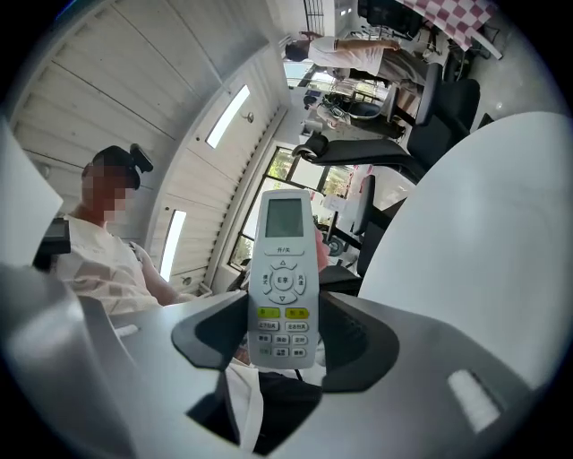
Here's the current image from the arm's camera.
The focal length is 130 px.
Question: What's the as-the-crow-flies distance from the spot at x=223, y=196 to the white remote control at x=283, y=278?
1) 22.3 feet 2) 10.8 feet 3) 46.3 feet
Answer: 2

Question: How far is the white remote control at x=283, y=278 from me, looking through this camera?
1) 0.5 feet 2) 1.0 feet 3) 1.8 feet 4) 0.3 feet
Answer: 4

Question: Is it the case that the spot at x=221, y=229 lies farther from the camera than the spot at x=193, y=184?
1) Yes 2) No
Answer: 1

